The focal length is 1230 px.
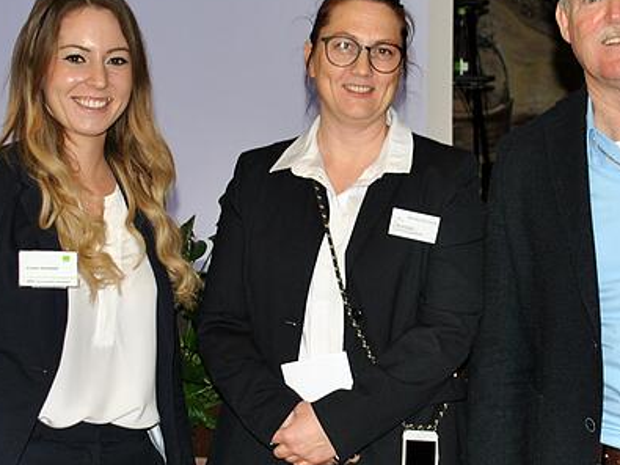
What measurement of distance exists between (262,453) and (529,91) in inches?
332

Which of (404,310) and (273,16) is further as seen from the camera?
(273,16)

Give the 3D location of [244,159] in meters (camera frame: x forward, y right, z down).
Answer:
(2.41, -0.13, -0.14)

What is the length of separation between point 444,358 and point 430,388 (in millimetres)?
60

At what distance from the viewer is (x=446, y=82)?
13.7ft

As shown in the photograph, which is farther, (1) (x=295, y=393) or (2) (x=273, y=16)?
(2) (x=273, y=16)

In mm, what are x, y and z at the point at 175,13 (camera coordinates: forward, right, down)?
(4378, -471, -768)

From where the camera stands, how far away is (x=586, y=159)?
199 centimetres

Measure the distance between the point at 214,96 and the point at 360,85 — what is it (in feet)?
7.42

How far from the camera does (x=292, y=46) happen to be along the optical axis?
14.1 ft

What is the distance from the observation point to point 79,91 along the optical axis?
7.19 ft

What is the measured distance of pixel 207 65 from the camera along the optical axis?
4.39m

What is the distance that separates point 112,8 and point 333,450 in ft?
2.86

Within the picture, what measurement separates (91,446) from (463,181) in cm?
81

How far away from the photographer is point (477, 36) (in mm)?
10292

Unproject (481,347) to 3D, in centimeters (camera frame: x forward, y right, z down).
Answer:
(206, 29, 19)

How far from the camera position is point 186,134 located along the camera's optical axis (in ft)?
14.6

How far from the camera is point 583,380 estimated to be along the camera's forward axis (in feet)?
6.37

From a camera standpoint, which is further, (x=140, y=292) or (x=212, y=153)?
(x=212, y=153)

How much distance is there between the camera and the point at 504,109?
10.3 metres

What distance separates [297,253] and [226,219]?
19cm
